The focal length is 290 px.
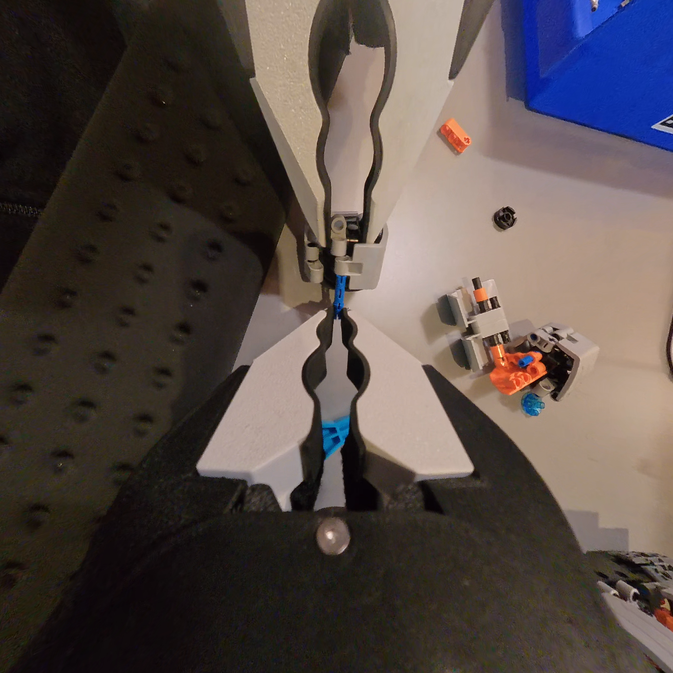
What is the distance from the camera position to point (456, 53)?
91 mm

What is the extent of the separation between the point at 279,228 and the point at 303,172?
54mm

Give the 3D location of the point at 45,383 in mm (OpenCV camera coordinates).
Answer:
(-122, 20, 120)

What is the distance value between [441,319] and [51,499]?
0.218 metres

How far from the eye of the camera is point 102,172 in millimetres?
133

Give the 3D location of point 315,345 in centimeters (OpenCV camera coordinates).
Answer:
(-0.7, 0.3, 10.3)

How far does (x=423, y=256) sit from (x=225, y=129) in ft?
0.449

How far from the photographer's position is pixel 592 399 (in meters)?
0.222

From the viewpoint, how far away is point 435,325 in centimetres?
19.3

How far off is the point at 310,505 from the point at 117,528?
0.125 meters

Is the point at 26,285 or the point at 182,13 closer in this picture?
the point at 26,285

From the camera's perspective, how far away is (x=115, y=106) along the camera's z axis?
137 millimetres

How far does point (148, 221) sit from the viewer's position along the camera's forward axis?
5.35 inches

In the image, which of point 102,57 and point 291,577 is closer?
point 291,577

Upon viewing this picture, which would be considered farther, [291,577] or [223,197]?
[223,197]

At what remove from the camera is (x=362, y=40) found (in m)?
0.120

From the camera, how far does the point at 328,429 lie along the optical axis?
0.533 feet

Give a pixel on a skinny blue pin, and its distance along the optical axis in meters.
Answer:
(339,295), 0.148 meters
